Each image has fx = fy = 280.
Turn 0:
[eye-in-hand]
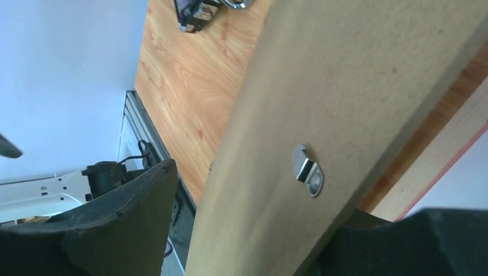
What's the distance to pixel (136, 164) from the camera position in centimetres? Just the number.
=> 63.4
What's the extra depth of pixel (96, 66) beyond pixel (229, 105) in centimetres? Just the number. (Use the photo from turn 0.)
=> 29.4
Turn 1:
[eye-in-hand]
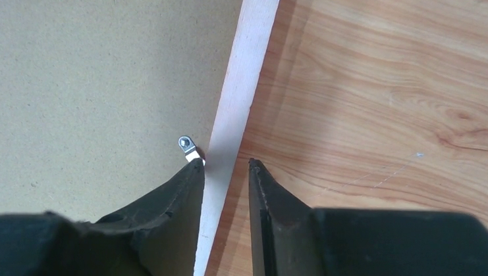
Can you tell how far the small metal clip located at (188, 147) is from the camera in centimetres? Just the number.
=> 16.2
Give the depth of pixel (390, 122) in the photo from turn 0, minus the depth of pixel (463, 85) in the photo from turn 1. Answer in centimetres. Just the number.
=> -7.7
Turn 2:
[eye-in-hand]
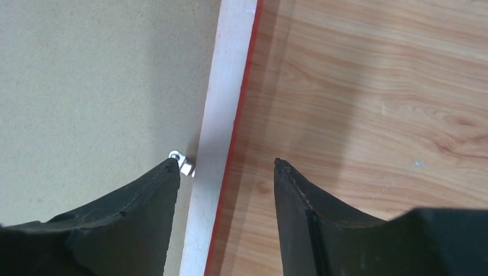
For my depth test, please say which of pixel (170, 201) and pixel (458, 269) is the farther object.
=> pixel (170, 201)
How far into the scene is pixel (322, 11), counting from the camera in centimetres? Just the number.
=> 13.3
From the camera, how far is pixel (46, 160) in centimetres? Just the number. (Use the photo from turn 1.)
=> 17.3
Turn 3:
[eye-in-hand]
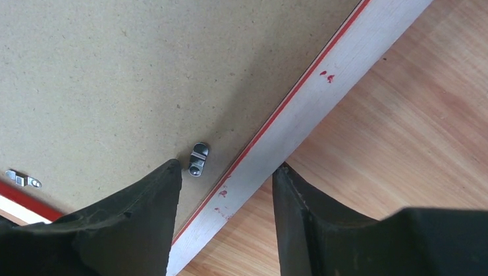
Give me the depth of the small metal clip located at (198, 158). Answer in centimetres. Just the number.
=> 14.5
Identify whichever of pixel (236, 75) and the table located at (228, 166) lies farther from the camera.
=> table located at (228, 166)
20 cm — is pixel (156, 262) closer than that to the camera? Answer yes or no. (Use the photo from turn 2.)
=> yes
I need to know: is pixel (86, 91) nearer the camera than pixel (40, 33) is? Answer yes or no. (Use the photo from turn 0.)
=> no
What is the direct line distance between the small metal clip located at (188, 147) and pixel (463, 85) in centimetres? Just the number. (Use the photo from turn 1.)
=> 14.8
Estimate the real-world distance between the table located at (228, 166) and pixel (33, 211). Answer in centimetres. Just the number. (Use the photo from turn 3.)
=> 14.0
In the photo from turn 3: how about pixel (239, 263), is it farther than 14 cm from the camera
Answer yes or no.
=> yes
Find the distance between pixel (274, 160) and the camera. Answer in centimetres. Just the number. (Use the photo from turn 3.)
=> 12.7
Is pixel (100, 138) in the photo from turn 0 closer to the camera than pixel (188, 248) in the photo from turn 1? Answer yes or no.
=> no
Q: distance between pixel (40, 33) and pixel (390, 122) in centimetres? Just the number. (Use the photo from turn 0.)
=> 73.2
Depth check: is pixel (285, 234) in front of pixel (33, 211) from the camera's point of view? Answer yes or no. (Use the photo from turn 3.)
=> yes
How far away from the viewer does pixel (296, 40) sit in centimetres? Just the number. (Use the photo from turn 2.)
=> 13.9
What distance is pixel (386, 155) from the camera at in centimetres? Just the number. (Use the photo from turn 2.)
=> 15.0
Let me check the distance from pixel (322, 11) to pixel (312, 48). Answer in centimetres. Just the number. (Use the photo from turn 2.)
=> 1.7
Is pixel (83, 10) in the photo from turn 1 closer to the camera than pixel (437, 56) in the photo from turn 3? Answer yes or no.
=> no
